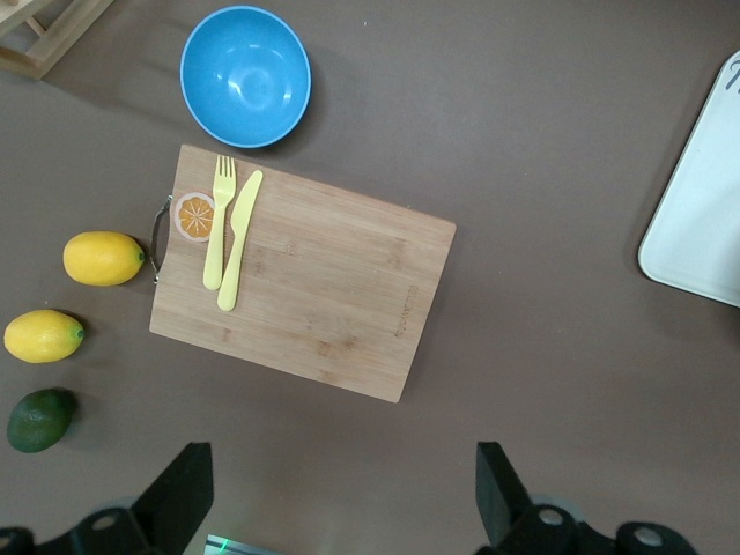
**Question:** The orange near (193, 211) - up or down from the tool axis in the wrist image?
[a] up [b] down
**Answer:** a

**Question:** lateral offset of the orange near (193, 211) from the end effector's fingertips.
[a] left 203 mm [b] right 203 mm
**Answer:** a

**Question:** Question for the scene: gripper goes 500 mm ahead in its facing direction — is the orange near (193, 211) still beyond it?
[a] Yes [b] No
**Answer:** b

